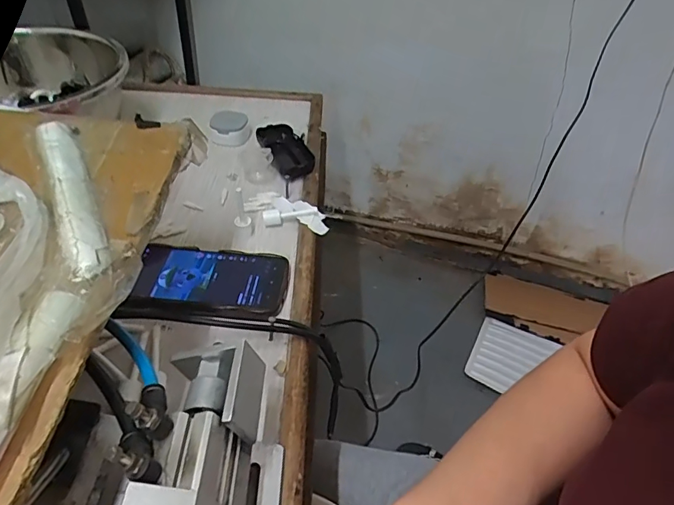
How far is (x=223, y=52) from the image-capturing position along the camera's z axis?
1.425 m

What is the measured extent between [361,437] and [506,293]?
0.731 m

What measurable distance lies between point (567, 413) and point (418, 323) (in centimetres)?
116.4

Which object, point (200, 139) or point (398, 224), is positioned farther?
point (398, 224)

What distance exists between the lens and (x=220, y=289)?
1.587 feet

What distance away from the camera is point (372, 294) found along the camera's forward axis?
1547mm

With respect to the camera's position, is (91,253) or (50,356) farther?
(91,253)

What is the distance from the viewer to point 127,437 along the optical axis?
0.895 feet

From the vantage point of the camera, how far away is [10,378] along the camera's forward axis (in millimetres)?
233

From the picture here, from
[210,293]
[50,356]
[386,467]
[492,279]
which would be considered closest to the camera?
[50,356]

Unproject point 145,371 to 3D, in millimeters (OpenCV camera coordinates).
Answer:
(-125, 77, 310)

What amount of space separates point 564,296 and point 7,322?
1.642 metres

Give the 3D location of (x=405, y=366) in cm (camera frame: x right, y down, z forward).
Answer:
(18.9, 31.6, 131.6)

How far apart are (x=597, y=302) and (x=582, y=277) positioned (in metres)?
0.110

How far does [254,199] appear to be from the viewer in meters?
0.609

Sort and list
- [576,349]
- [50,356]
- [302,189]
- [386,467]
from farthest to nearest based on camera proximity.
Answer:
[302,189] → [386,467] → [576,349] → [50,356]

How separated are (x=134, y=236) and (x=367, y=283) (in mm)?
1286

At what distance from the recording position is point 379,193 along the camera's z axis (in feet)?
5.281

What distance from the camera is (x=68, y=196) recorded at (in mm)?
327

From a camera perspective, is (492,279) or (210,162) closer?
(210,162)

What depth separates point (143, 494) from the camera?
0.800 ft

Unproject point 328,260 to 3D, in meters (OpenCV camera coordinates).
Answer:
(-0.028, 0.026, 1.563)

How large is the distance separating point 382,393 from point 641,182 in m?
0.832
